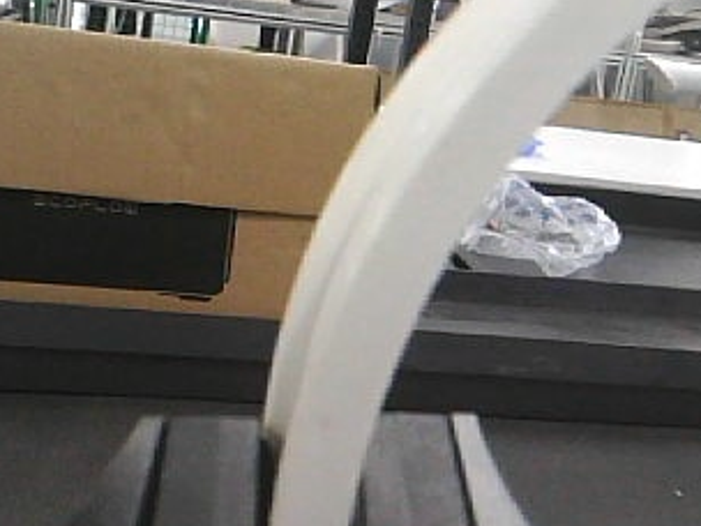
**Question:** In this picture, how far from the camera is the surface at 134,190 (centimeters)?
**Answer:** 87.2 cm

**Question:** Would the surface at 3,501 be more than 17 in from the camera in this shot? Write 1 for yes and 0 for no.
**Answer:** 1

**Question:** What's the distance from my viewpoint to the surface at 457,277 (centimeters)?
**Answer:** 118.4 cm

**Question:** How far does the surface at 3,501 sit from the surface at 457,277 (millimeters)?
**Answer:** 570 mm

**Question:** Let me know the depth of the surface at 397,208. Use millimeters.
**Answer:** 85 mm

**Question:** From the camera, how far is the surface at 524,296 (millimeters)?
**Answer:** 1232 mm

